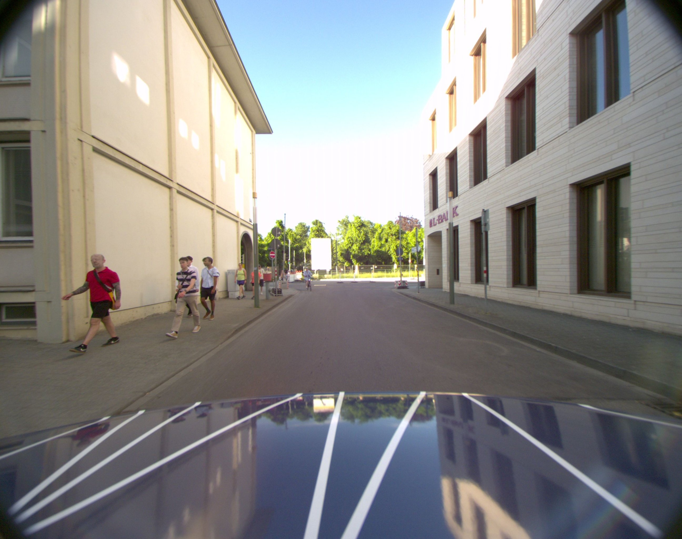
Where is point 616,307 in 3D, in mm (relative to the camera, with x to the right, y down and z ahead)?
(6476, 824, 5665)

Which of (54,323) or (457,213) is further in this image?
(457,213)

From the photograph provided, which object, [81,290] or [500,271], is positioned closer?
[81,290]

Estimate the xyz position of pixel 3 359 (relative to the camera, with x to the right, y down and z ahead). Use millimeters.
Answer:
(-6040, 1559, 4268)

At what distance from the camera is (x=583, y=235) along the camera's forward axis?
6446 mm

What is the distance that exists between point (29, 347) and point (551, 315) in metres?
12.7

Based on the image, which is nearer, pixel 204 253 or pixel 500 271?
pixel 500 271

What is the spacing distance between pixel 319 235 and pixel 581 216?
36771 mm

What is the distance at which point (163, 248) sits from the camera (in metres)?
7.56

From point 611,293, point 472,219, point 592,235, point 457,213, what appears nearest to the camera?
point 611,293

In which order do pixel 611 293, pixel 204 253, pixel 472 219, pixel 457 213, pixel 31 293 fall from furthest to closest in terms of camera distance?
pixel 457 213 > pixel 472 219 > pixel 204 253 > pixel 611 293 > pixel 31 293

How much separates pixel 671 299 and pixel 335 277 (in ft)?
105

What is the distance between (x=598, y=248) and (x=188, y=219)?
12925 millimetres

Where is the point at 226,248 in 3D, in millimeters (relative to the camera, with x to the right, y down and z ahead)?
(-5815, -1199, 11994)

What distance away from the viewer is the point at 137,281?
21.5 feet

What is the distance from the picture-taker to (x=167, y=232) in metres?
7.76

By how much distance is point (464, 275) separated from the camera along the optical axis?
11.9 meters

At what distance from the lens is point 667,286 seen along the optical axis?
4619 mm

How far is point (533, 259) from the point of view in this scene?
819 cm

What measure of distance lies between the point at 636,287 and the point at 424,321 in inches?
183

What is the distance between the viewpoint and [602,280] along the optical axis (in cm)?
620

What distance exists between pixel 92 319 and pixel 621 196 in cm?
1171

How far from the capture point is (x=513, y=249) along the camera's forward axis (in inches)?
351
